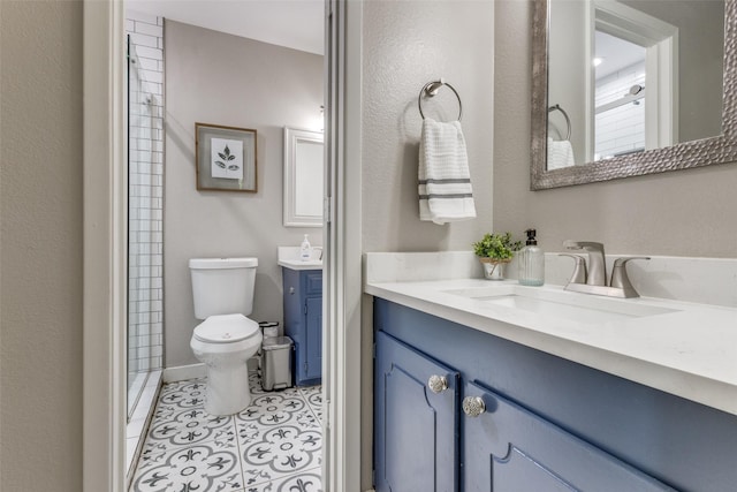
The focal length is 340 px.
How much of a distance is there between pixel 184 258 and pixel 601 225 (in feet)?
7.66

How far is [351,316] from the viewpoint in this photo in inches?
44.7

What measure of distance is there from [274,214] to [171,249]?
0.72 meters

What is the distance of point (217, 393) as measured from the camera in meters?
1.86

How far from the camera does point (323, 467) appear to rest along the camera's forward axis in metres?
1.30

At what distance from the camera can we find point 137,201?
1.95 meters

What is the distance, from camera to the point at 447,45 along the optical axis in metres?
1.29

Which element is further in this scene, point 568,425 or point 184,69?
point 184,69

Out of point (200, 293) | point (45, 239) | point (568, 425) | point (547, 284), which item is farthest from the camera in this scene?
point (200, 293)

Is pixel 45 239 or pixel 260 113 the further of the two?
pixel 260 113

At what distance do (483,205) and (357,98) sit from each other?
2.13ft

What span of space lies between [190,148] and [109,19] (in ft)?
5.42

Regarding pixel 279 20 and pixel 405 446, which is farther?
pixel 279 20

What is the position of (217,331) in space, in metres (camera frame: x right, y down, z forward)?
(-0.85, 0.48, 1.90)

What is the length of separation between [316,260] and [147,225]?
108 cm

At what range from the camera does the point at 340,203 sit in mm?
1138

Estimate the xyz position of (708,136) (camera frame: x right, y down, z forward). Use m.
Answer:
(0.83, -0.27, 0.83)

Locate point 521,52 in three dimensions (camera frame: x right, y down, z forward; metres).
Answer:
(0.59, -0.74, 1.30)

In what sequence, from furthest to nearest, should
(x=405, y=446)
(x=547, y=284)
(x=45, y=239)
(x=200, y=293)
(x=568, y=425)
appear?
(x=200, y=293)
(x=547, y=284)
(x=405, y=446)
(x=45, y=239)
(x=568, y=425)

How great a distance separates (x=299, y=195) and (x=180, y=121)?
924 mm

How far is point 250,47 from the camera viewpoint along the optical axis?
2.46 meters

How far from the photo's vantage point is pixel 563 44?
3.91 feet

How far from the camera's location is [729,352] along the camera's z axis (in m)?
0.45
